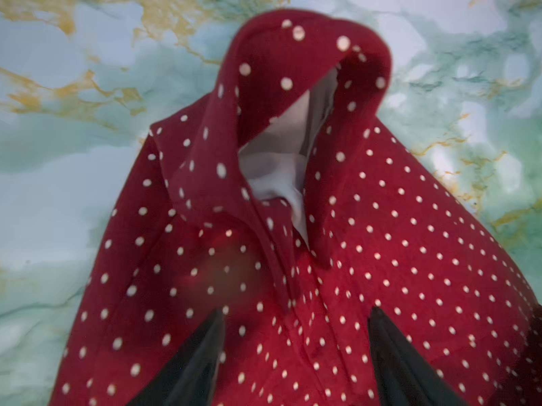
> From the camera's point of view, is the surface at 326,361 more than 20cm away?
No
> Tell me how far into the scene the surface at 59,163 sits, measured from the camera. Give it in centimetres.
Approximately 11.2cm
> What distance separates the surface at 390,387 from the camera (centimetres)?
Approximately 7.8cm
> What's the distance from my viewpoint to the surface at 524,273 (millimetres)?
Approximately 190mm
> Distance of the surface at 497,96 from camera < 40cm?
Yes
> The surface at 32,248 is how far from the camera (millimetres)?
Approximately 114mm
